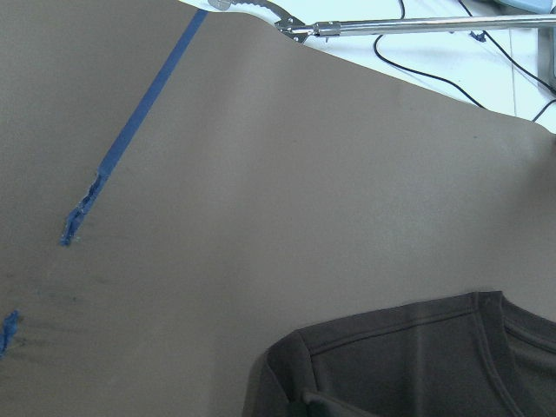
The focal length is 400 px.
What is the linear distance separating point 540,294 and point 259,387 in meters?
0.228

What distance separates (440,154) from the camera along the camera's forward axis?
357 mm

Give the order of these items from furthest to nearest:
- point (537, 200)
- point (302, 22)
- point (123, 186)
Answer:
point (302, 22), point (537, 200), point (123, 186)

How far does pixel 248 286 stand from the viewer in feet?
0.875

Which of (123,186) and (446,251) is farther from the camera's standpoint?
(446,251)

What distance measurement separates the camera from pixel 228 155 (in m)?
0.312

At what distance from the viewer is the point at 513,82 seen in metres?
0.600

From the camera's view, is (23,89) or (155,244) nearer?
(155,244)

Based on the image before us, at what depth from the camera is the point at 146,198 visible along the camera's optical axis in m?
0.282

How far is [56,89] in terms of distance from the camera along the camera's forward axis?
30.9 cm

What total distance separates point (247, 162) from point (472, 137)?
216mm

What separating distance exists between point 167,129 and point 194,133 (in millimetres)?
21

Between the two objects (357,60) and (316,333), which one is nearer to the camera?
(316,333)

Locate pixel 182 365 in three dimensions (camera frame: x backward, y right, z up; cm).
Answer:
(-23.7, -5.6, -9.1)

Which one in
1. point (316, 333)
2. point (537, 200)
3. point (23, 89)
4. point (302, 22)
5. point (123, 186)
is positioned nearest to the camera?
point (316, 333)

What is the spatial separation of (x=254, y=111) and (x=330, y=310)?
0.173 m

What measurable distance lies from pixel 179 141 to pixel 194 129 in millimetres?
17

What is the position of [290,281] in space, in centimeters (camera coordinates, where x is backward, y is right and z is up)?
(-27.4, 0.8, -4.8)

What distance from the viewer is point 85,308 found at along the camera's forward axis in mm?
240

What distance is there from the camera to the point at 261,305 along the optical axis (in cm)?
26.3

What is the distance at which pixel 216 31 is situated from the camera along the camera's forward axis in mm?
373

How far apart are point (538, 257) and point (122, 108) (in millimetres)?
351

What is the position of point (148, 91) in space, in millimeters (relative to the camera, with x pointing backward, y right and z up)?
(-326, -105, 96)
